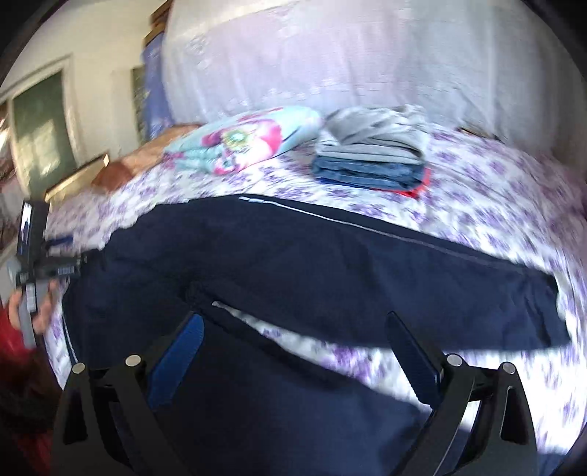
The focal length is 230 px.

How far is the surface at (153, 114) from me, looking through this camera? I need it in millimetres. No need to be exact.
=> 1145 millimetres
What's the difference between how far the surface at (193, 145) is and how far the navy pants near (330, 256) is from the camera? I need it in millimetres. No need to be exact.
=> 297 millimetres
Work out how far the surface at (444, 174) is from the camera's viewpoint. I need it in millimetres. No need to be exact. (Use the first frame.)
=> 448 millimetres
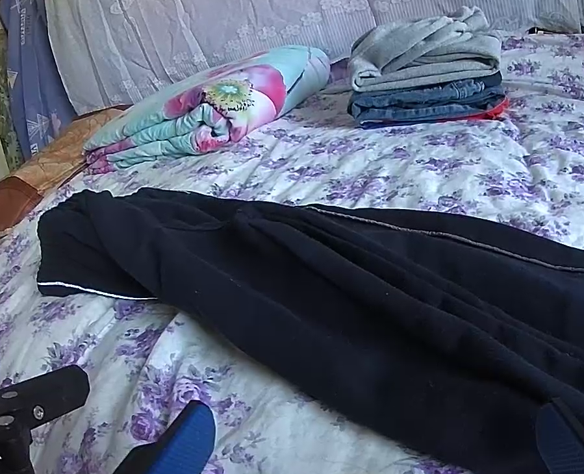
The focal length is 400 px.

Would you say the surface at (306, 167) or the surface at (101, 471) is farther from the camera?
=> The surface at (306, 167)
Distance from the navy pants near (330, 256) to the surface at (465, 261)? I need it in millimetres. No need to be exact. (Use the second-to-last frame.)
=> 197 millimetres
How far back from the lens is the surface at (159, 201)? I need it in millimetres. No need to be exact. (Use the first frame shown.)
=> 471 millimetres
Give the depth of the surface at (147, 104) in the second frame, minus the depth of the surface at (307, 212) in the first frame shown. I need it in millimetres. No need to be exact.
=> 420 millimetres
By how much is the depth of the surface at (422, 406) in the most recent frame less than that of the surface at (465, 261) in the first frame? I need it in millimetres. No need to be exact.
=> 102 millimetres
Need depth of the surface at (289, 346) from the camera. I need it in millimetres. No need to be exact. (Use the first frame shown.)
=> 192 millimetres
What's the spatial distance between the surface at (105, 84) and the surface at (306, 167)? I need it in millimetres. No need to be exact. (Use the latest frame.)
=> 992 millimetres
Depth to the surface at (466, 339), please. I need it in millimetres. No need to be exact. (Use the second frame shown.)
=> 154 millimetres
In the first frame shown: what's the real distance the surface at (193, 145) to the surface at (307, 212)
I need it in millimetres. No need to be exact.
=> 461 millimetres
